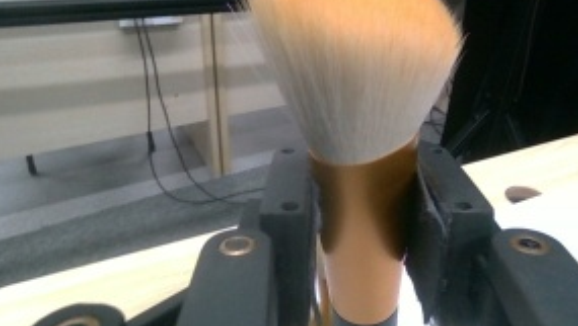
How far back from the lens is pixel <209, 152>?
1.649 metres

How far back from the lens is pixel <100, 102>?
1.327 metres

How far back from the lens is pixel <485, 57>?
1.411 metres

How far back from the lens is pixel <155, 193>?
1.578 metres

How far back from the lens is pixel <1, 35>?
1.136 metres

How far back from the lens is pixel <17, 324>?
0.358 metres

